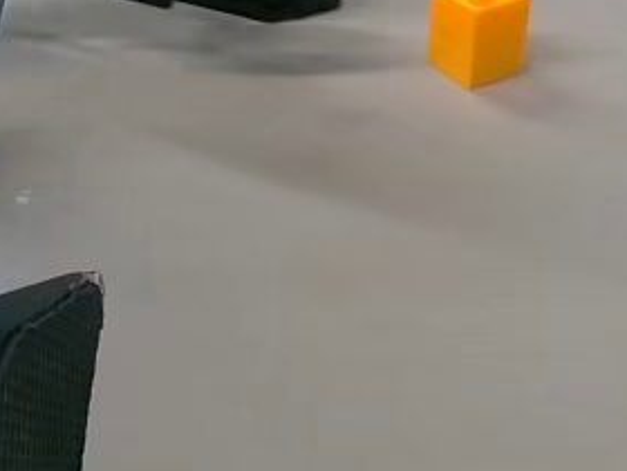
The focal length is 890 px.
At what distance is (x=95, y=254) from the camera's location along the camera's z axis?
29.6 cm

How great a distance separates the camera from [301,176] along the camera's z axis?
1.070 ft

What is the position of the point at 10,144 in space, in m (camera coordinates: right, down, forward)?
(-0.120, -0.036, 0.347)

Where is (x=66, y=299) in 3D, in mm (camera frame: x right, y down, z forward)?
(-24, 6, 87)

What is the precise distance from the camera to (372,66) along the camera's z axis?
38.9cm

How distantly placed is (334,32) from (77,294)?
0.34m

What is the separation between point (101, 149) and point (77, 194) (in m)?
0.03

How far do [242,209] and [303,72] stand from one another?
0.10 m

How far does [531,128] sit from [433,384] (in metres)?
0.14

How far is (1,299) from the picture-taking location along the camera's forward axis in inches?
3.34

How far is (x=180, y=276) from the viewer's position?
28.6 centimetres

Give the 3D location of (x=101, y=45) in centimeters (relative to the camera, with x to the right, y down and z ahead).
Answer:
(-9.8, -8.8, 40.6)

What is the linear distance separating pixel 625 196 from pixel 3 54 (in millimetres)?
277

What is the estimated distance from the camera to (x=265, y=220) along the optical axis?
0.31 meters

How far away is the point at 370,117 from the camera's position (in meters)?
0.36

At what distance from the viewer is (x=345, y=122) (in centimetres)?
35.3

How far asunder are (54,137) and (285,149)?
92 mm

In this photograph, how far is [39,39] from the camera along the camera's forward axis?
41.3cm
